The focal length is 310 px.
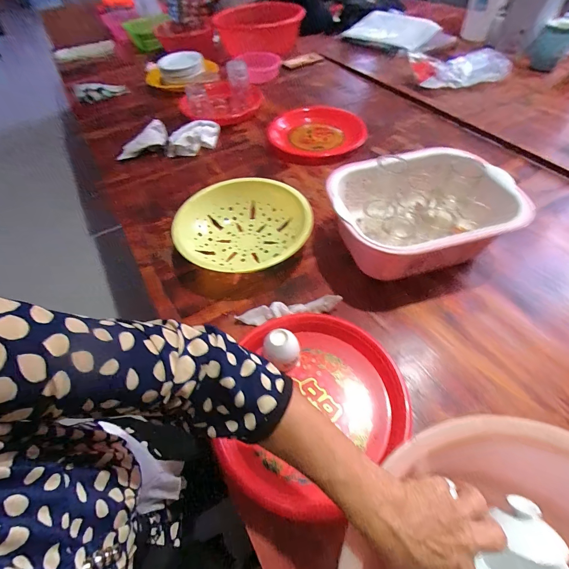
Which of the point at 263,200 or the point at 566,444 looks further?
the point at 263,200

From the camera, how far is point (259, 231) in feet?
2.167

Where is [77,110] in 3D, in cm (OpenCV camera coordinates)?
(-76.2, -64.1, 115.5)

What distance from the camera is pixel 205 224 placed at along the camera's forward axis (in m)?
0.659

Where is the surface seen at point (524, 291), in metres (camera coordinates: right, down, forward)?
(0.413, 0.012, 0.538)

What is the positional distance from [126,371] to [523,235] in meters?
0.689

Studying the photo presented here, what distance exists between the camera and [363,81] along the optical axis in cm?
118.7

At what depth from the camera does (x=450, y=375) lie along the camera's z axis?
46.0 centimetres

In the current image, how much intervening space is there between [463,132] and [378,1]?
1.262m

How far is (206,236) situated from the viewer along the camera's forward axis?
650mm

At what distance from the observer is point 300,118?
91.1 centimetres

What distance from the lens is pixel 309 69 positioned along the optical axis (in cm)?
119.8

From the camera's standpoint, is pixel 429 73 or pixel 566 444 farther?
pixel 429 73

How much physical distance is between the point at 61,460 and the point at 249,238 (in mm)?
484

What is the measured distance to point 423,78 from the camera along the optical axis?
0.998 m

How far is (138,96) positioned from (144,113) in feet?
0.354

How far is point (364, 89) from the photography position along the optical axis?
114.3cm

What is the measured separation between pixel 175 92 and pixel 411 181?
0.914 meters

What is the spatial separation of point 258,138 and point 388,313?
63.5cm

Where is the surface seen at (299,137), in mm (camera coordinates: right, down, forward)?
(41, -409, 872)

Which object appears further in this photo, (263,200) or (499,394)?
(263,200)

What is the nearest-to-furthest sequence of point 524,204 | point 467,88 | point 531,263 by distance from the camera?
point 524,204 → point 531,263 → point 467,88

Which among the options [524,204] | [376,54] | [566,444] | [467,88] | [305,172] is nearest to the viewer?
[566,444]
